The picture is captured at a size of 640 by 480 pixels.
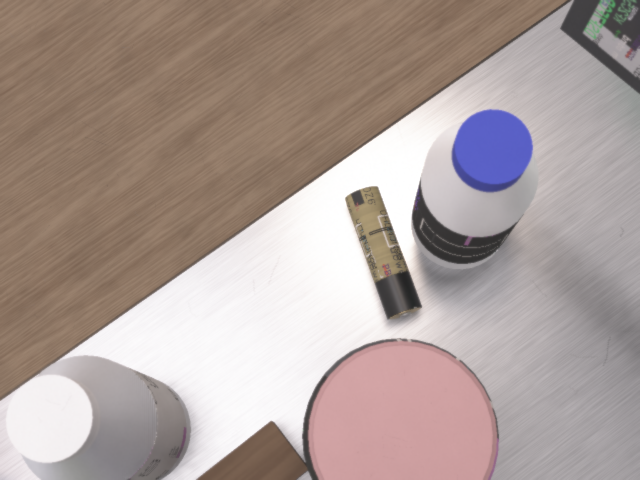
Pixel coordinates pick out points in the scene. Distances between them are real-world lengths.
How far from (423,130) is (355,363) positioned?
0.17 metres

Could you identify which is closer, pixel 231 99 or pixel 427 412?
pixel 427 412

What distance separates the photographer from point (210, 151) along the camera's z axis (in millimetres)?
1381

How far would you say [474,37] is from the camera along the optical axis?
1404 mm

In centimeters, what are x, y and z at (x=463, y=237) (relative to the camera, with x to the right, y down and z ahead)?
(6.2, -0.1, 45.8)

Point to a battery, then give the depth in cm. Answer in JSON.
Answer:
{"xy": [383, 252], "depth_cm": 51.5}

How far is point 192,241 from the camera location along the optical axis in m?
1.36

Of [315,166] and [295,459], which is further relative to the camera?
[315,166]

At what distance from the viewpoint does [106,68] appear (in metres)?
1.41

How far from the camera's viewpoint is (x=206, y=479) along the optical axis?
1.612ft

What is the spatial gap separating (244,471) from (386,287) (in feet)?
0.36

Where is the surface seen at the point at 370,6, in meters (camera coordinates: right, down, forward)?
(0.068, -0.313, 1.416)

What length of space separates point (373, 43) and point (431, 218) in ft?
3.20

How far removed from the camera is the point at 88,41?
4.647 ft

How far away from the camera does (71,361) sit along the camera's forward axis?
411mm

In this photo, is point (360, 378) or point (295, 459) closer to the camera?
point (360, 378)

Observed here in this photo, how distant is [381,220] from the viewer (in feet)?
1.70

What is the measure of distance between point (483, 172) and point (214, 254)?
0.585ft
